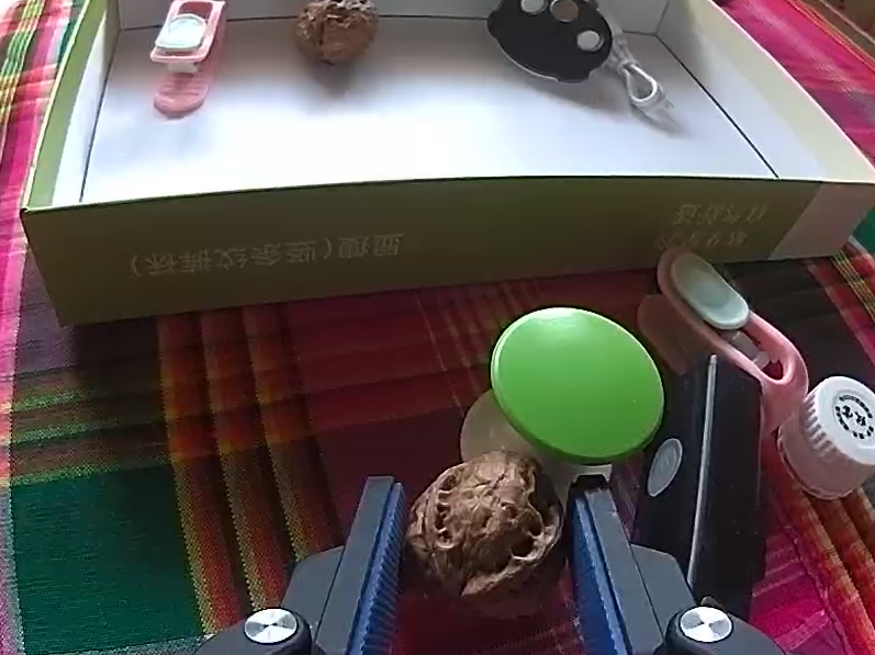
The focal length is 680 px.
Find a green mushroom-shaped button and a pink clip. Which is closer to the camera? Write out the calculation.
Green mushroom-shaped button: pixel (578, 379), depth ≈ 12.3 cm
Pink clip: pixel (186, 49), depth ≈ 17.5 cm
Compare the depths: 12.3 < 17.5
Answer: green mushroom-shaped button
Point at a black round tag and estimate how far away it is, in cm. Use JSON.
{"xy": [553, 46], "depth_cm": 23.6}
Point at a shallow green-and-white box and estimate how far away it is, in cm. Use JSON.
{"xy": [372, 236], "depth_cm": 14.3}
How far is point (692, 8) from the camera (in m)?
0.265
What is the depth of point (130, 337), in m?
0.140
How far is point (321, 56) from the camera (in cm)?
20.9
